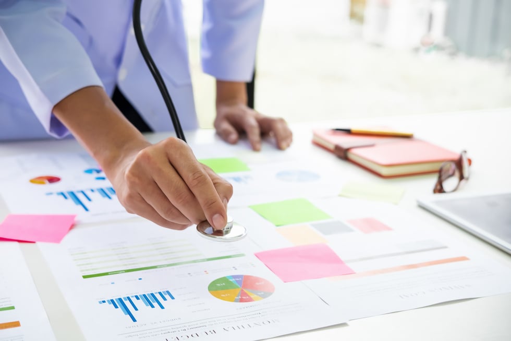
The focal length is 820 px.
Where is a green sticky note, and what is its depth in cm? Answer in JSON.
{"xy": [290, 211], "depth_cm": 87.7}
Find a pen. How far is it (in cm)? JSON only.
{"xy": [374, 132], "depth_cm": 112.3}
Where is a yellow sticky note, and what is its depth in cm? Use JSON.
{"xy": [373, 191], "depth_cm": 93.5}
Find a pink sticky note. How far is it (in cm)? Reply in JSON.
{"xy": [304, 262], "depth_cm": 76.8}
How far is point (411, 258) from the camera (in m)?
0.782
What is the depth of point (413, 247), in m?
0.801
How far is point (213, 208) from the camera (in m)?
0.733
